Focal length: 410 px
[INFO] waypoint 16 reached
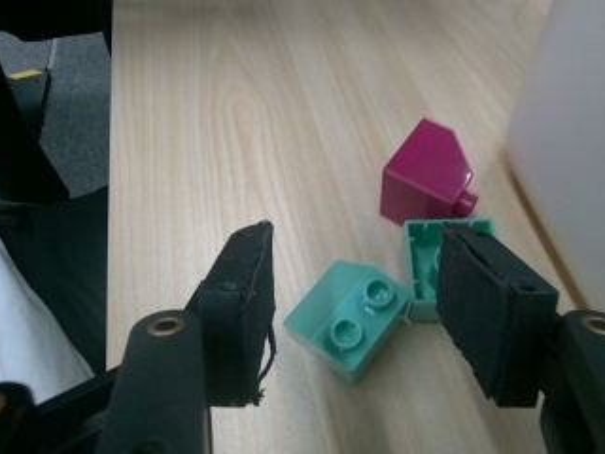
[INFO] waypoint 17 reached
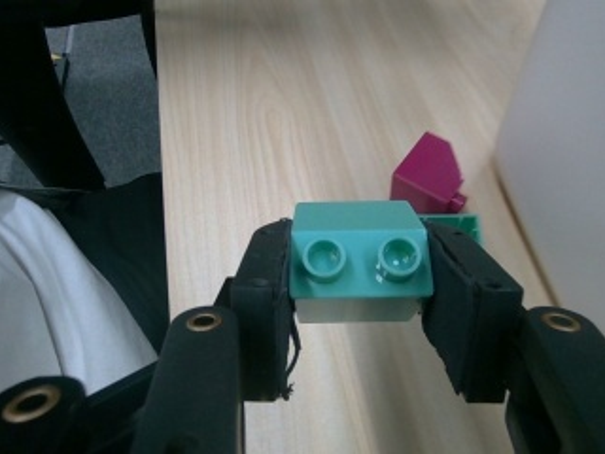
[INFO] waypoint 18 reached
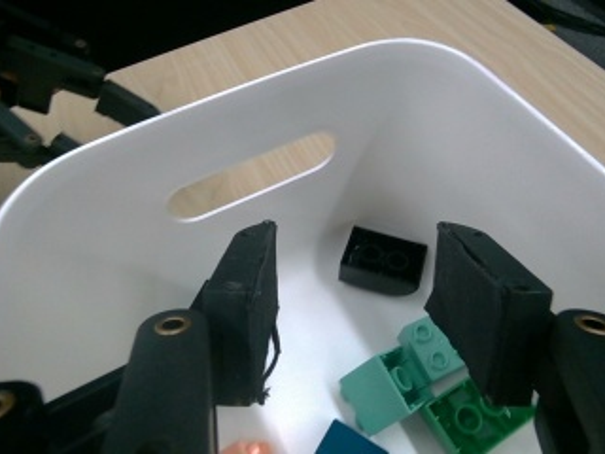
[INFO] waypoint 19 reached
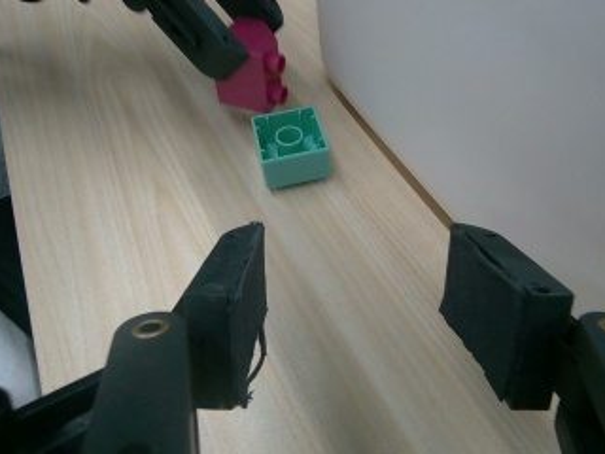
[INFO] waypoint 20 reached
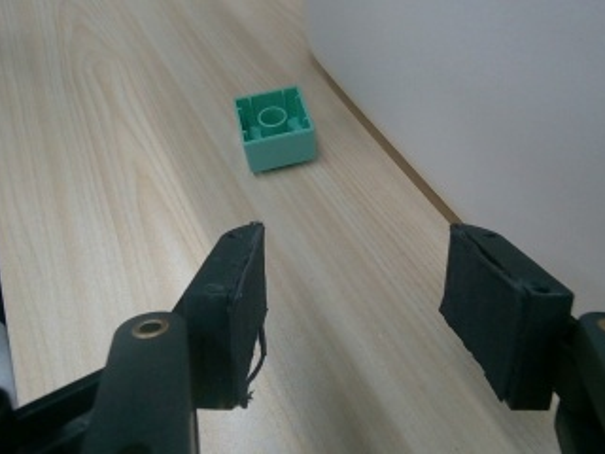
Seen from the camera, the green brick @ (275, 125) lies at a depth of 0.19 m.
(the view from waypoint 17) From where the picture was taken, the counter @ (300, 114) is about 0.26 m away.
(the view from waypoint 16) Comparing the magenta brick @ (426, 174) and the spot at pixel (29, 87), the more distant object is the spot at pixel (29, 87).
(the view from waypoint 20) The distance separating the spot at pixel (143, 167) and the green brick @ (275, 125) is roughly 0.07 m.
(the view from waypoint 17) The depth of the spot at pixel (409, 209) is 0.12 m.
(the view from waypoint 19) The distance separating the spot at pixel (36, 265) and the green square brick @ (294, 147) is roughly 0.13 m.
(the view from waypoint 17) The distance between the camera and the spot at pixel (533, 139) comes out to 0.16 m.
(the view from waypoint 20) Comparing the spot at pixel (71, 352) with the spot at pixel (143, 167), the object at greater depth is the spot at pixel (143, 167).
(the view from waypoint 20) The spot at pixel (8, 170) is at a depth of 0.21 m.
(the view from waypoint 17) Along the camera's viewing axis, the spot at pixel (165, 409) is 0.05 m out.
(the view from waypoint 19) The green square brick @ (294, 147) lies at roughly 0.19 m from the camera.
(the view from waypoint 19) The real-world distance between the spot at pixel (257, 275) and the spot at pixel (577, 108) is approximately 0.09 m.
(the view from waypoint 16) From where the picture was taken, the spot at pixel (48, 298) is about 0.24 m away.
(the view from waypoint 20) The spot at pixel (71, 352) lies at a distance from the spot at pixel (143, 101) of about 0.14 m.
